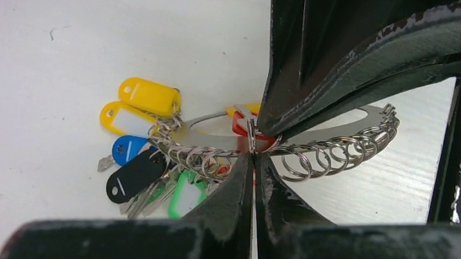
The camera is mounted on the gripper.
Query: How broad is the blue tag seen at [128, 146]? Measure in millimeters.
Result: 21 millimeters
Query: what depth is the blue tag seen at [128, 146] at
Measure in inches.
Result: 8.7 inches
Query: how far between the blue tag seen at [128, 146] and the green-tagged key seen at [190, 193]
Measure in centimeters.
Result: 5.2 centimeters
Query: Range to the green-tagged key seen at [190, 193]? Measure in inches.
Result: 8.7 inches
